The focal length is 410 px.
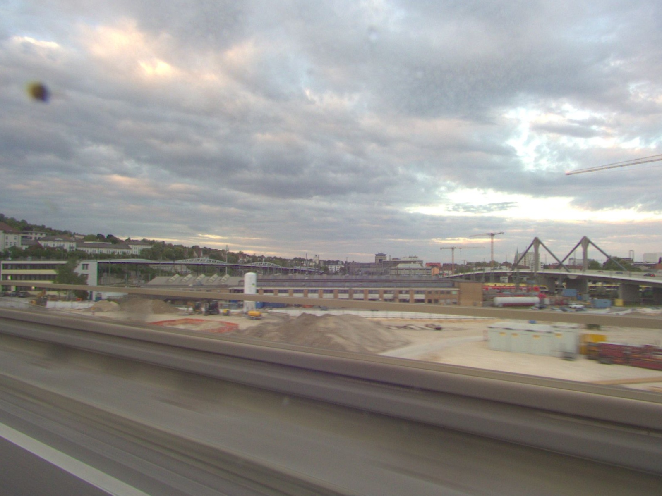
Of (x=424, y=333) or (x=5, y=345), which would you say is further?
(x=424, y=333)

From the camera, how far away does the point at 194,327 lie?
230 feet

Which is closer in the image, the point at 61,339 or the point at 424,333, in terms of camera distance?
the point at 61,339

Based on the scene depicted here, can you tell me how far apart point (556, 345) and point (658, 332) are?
48.9 m

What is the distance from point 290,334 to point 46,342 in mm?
44257

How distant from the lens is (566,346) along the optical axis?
45.6 m

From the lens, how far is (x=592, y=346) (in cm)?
4458

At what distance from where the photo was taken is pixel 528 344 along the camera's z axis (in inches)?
1884

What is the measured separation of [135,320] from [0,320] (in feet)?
9.65

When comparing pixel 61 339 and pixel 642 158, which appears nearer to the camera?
pixel 61 339

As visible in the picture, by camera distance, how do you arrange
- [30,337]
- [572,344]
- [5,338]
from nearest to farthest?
1. [30,337]
2. [5,338]
3. [572,344]

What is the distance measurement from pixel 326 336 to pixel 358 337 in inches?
175

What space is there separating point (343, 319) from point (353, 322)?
2.09 m

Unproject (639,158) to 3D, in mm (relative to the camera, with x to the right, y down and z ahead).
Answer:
(59962, -16694, 77117)

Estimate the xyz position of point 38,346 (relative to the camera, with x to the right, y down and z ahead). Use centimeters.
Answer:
(-412, 134, 588)

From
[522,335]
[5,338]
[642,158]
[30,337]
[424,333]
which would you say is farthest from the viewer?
[642,158]

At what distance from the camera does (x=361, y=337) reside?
4798 centimetres

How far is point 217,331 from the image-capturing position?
212ft

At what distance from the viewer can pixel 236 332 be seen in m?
55.1

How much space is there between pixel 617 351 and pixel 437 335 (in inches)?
1040

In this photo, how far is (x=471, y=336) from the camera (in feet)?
206

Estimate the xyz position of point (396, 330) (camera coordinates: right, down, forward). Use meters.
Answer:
(11.30, 13.82, 69.71)

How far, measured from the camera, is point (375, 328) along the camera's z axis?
5321 cm
